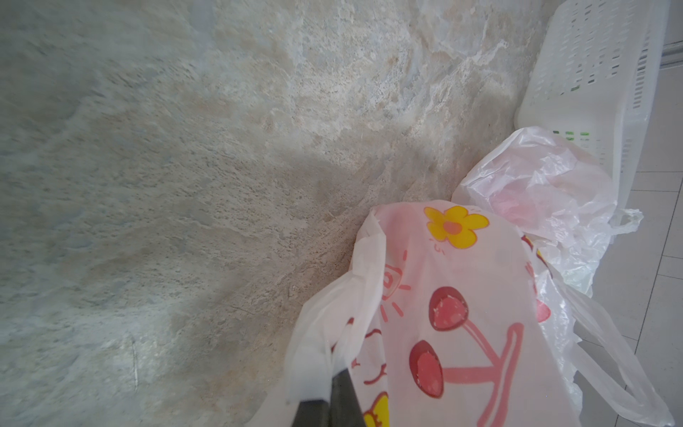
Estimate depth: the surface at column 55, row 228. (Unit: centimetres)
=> 9.2 cm
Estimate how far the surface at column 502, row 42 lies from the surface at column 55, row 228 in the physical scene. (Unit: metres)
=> 0.408 m
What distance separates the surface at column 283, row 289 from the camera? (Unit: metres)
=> 0.156 m
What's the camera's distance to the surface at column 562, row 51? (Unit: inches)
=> 12.1 in
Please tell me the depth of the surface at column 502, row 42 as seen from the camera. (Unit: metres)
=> 0.278 m
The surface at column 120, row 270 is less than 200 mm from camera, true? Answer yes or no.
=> yes
